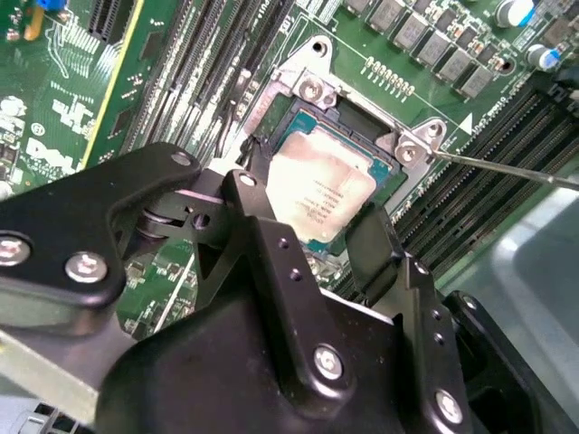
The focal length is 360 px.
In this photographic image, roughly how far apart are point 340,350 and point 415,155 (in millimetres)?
102

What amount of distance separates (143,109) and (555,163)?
17.0 centimetres

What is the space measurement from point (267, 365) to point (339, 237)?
110 millimetres

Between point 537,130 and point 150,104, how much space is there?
154 millimetres

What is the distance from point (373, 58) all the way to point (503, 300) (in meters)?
0.118

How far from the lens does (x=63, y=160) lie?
15.7cm

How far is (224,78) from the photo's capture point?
13.5cm

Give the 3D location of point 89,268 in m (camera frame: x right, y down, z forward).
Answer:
(-0.034, 0.009, 0.061)

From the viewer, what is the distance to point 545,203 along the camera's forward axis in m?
0.159

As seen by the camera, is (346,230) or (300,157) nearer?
(300,157)

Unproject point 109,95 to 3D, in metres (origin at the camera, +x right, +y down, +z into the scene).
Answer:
(-0.055, -0.036, 0.109)

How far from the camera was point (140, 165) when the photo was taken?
3.66 inches

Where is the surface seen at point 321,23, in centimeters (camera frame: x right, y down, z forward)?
(1.2, -6.7, 12.6)

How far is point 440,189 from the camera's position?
15.7 centimetres

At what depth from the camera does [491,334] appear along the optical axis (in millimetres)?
106

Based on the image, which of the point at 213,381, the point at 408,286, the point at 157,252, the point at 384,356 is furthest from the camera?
the point at 157,252

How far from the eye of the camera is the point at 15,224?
61 millimetres

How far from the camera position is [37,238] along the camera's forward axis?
0.201 ft

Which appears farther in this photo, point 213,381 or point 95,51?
point 95,51

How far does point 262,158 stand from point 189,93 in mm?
39

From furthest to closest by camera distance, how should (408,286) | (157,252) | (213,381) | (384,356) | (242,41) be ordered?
1. (157,252)
2. (242,41)
3. (408,286)
4. (384,356)
5. (213,381)

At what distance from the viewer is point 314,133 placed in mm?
141

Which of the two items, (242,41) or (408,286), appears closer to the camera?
(408,286)
